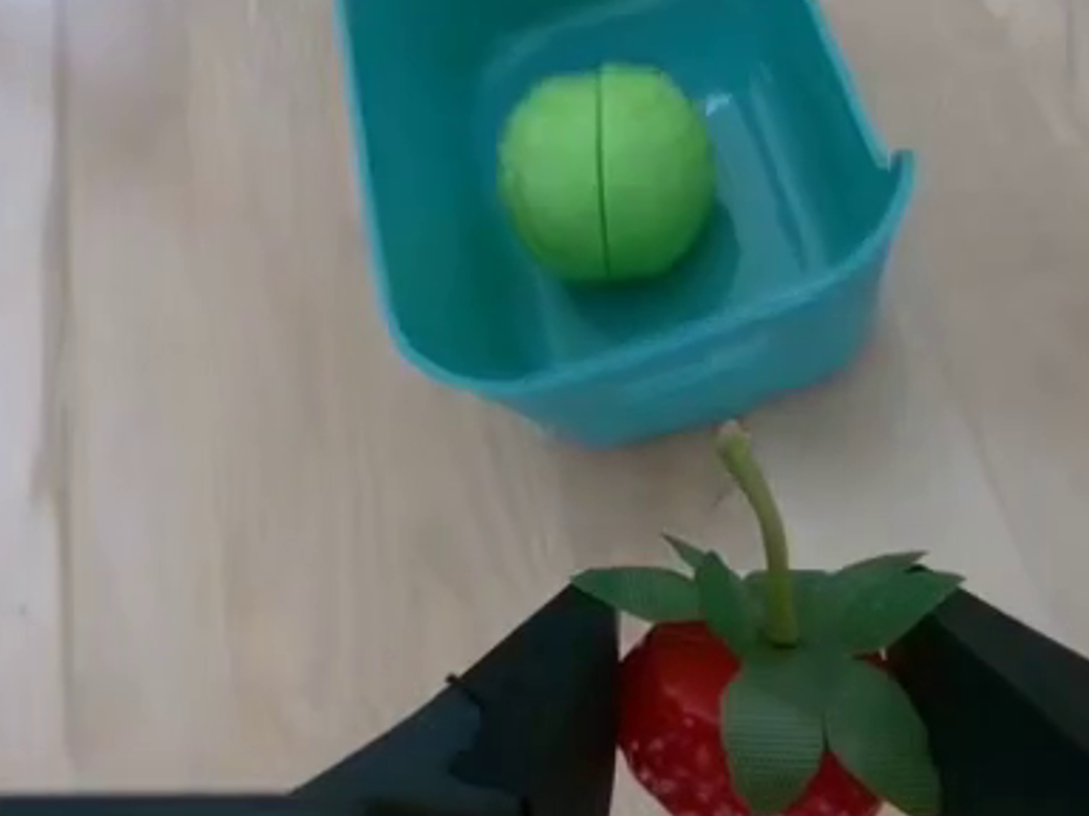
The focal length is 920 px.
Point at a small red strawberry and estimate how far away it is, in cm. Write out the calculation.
Position in the image: (769, 729)
Opposite edges: (691, 576), (934, 814)
Span in pixels = √((934 − 691)² + (814 − 576)²) = 340 px
Real span ≈ 3.4 cm
Distance = focal length × real span ÷ span in pixels = 920 × 3.4 ÷ 340 = 9.2 cm
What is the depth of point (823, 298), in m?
0.16
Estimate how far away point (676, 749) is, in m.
0.09
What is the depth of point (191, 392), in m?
0.26
